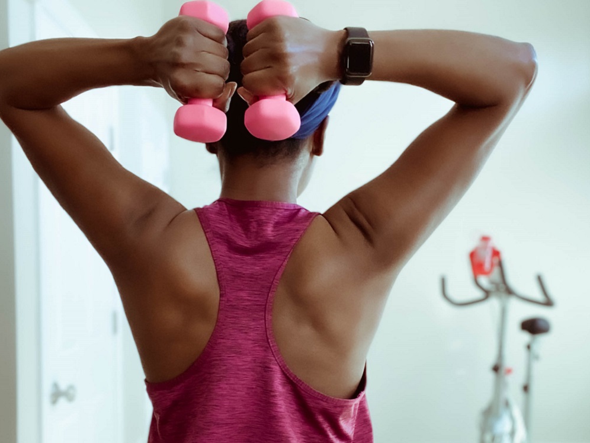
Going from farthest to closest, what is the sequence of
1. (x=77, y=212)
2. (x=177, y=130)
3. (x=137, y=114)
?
1. (x=137, y=114)
2. (x=77, y=212)
3. (x=177, y=130)

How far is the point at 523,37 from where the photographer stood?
142 inches

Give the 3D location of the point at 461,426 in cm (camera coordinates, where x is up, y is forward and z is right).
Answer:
(-122, 350, 99)

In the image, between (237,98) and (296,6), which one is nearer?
(237,98)

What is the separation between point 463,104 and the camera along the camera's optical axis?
2.22ft

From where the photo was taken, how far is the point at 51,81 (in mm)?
663

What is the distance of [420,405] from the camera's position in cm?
352

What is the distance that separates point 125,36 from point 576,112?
8.70 ft

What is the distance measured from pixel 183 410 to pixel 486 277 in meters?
2.87

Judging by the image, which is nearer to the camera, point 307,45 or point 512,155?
point 307,45

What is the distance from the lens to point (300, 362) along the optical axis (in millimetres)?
638

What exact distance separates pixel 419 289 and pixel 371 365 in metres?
0.53

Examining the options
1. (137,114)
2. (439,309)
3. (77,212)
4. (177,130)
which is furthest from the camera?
(439,309)

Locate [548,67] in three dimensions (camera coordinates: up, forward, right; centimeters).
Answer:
(95, 361, 156)

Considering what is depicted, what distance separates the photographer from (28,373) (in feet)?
4.14

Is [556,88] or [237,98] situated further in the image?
[556,88]

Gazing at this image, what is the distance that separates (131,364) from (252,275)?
7.07 feet

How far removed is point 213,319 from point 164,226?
0.12 meters

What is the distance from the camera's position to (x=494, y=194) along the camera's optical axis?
140 inches

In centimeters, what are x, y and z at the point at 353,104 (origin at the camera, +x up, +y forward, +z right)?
(71, 360, 35)

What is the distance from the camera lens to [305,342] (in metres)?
0.64

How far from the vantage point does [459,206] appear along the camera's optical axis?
11.6 feet

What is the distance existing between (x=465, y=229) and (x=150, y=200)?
10.2 ft
